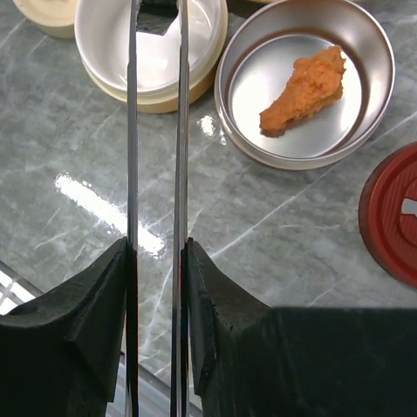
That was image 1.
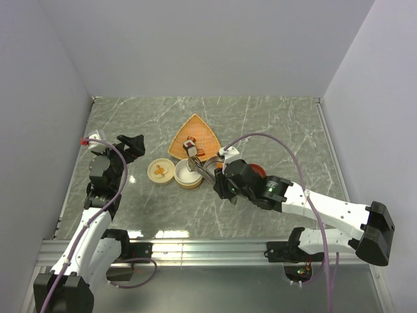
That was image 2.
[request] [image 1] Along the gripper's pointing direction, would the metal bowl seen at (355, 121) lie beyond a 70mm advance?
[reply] yes
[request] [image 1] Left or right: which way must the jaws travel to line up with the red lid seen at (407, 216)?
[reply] right
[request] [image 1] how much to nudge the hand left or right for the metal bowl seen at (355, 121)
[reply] 142mm to the right
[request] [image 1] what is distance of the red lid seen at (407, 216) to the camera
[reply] 243mm
